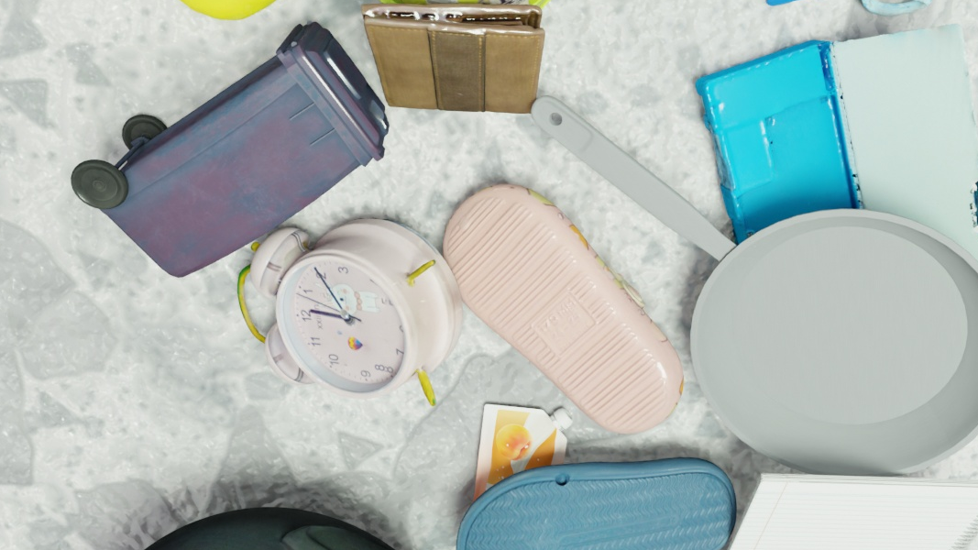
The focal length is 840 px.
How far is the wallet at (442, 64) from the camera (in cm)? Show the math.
Opposite edges: (365, 32), (545, 35)
Physical size across the view ≈ 10.8 cm
Size in the image = sqrt((545 - 365)^2 + (35 - 32)^2) = 180 px
Distance = focal length * physical size / size in the image = 840 * 10.8 / 180 = 50.4 cm
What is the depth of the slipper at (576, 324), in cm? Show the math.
Opposite edges: (460, 203), (671, 414)
Physical size across the view ≈ 20.3 cm
Size in the image = sqrt((671 - 460)^2 + (414 - 203)^2) = 298 px
Distance = focal length * physical size / size in the image = 840 * 20.3 / 298 = 57.2 cm
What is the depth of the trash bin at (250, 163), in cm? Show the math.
Opposite edges: (112, 220), (366, 79)
Physical size across the view ≈ 17.9 cm
Size in the image = sqrt((366 - 112)^2 + (220 - 79)^2) = 291 px
Distance = focal length * physical size / size in the image = 840 * 17.9 / 291 = 51.7 cm
